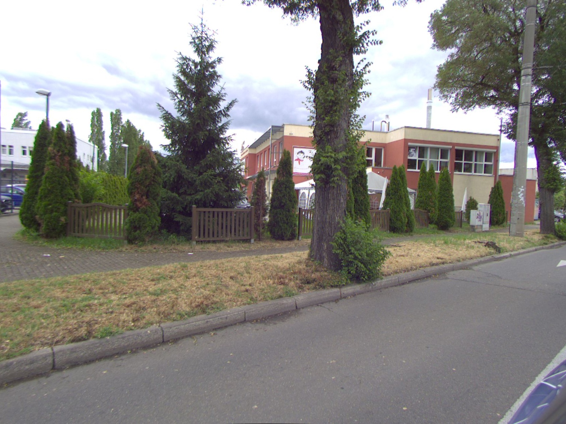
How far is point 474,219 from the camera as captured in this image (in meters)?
20.8

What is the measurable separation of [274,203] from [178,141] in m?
3.91

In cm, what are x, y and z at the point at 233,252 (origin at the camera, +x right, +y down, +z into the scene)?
(-134, 104, 945)

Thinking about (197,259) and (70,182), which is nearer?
(197,259)

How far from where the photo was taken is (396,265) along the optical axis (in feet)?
26.0

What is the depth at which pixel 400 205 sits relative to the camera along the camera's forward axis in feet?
53.0

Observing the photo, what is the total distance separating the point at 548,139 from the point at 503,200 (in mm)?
8057

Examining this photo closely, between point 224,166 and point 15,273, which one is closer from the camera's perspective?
point 15,273

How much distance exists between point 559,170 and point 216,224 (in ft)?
58.3

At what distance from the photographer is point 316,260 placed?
263 inches

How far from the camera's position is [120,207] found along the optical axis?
31.4ft

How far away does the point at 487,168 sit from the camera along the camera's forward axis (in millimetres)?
28731

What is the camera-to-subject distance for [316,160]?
6.59m

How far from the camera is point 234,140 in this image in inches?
482

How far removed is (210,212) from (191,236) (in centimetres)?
177

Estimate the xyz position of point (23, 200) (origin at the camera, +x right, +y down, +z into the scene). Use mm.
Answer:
(-7675, -327, 10088)

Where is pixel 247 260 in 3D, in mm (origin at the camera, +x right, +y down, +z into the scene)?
(-729, 955, 7159)

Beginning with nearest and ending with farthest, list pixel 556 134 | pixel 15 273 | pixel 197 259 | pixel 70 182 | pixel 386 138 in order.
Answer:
pixel 15 273
pixel 197 259
pixel 70 182
pixel 556 134
pixel 386 138

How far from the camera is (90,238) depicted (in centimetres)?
949

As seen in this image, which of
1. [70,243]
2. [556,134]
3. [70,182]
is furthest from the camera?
[556,134]

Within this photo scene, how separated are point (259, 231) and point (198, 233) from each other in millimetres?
2237

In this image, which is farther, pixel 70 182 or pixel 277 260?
pixel 70 182

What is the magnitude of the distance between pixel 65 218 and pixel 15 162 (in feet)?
34.2
